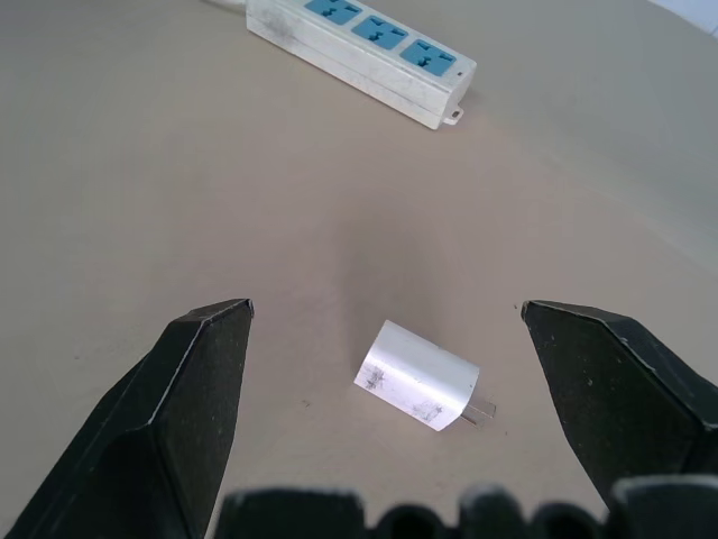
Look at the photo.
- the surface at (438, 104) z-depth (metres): 0.307
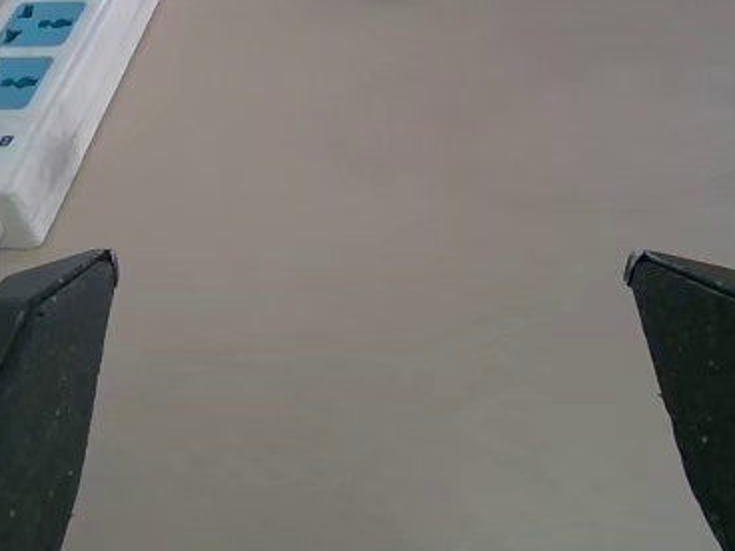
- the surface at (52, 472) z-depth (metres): 0.077
